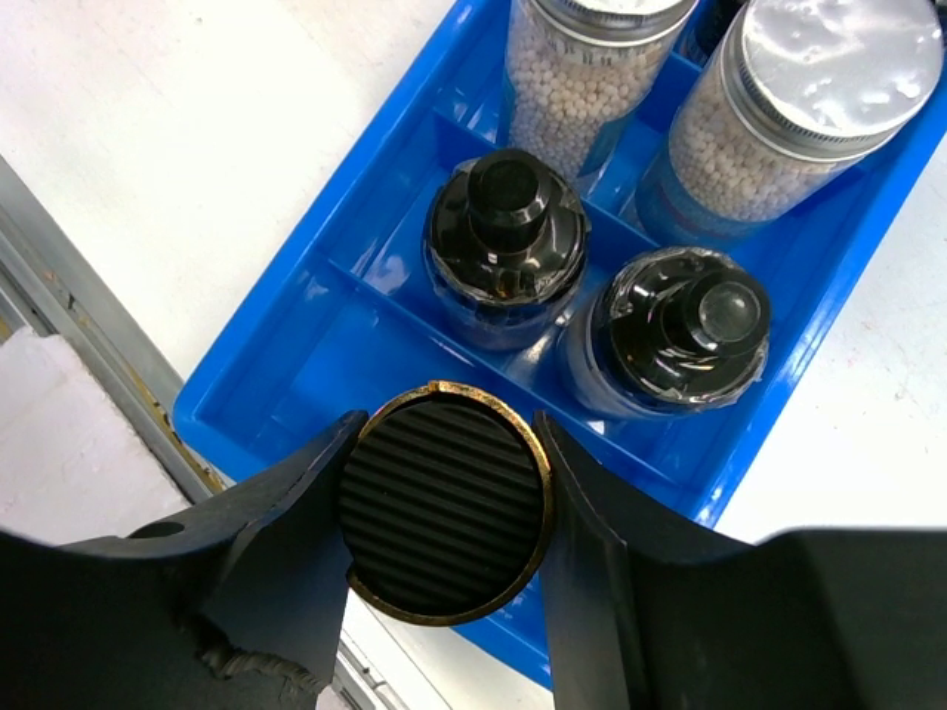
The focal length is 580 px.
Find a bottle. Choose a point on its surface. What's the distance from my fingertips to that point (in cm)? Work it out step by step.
Where the fingertips would meet: at (449, 428), depth ≈ 14.9 cm
Bottle: at (508, 225), depth ≈ 16.9 cm
Ahead = object depth − fingertip depth = 16.9 − 14.9 = 2.0 cm
Right of the fingertips ≈ 1.6 cm
Down from the fingertips ≈ -5.7 cm
Total distance = √(ahead² + right² + down²) = √(2.0² + 1.6² + (-5.7)²) = 6.2 cm
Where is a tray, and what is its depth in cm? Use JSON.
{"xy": [341, 329], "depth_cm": 30.4}
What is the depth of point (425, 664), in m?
0.294
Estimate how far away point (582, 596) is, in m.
0.080
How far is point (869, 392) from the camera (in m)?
0.308
